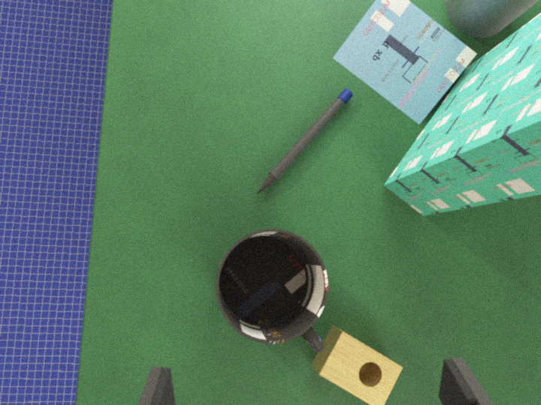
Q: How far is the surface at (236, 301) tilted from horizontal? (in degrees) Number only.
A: 0
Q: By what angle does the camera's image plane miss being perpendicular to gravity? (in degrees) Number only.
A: 10
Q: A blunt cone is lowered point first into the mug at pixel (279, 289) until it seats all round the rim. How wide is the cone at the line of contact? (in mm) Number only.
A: 86
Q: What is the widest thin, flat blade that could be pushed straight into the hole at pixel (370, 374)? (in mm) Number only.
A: 22
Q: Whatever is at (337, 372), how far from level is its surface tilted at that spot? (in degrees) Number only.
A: 0
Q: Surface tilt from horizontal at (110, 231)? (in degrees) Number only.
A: 0
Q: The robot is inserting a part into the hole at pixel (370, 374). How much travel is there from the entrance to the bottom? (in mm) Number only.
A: 31
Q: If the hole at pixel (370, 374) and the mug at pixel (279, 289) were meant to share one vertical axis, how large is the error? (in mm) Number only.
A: 127
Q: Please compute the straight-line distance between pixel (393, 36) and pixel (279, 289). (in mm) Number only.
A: 288
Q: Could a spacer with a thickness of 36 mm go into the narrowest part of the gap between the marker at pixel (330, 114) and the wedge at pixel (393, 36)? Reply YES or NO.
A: NO
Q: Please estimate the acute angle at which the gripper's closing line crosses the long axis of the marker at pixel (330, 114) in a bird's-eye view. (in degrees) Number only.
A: 47
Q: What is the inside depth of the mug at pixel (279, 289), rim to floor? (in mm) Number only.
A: 74
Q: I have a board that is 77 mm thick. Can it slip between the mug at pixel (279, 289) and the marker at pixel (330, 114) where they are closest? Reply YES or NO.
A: NO
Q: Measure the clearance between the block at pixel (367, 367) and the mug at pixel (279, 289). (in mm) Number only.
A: 14
